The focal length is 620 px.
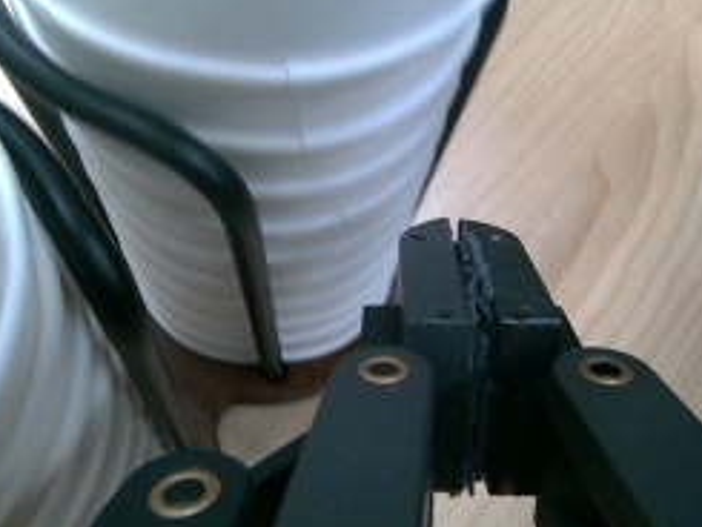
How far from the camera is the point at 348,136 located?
107 millimetres

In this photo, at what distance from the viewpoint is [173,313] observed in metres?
0.18

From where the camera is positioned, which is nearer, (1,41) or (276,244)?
(1,41)

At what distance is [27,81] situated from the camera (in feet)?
0.33

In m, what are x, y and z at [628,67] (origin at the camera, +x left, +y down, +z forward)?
(-0.139, -0.098, 0.302)

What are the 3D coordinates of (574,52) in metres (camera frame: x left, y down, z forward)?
(-0.112, -0.105, 0.302)

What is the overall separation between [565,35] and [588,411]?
0.29m

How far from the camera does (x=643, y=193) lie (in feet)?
0.87

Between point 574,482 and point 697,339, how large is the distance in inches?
7.69

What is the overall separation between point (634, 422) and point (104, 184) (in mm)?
106

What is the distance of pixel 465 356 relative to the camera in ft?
0.26

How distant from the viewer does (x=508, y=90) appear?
285mm

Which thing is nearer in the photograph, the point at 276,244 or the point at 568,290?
the point at 276,244

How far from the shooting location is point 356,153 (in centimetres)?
11.3

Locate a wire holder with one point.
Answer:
(216, 190)

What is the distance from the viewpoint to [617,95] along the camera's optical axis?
0.29m

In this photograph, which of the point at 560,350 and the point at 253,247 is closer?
the point at 560,350

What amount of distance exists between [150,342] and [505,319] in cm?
5.8
